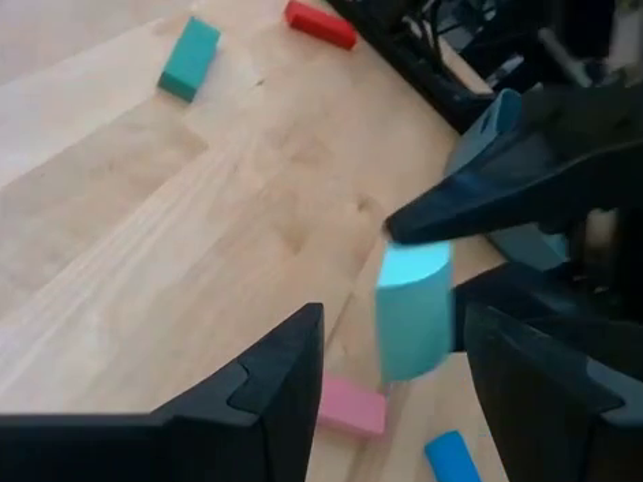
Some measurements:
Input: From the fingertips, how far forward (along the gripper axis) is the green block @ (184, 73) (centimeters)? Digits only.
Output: 22.9
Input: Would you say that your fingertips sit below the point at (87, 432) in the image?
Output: no
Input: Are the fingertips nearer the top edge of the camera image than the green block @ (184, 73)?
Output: no
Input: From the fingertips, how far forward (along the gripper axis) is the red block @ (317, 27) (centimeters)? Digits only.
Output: 38.6
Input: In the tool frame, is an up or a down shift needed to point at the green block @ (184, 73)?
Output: up
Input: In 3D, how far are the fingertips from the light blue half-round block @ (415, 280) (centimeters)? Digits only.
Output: 1.3
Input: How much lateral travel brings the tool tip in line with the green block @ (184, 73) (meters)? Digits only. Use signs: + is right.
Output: -0.125
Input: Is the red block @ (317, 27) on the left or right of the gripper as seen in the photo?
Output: left
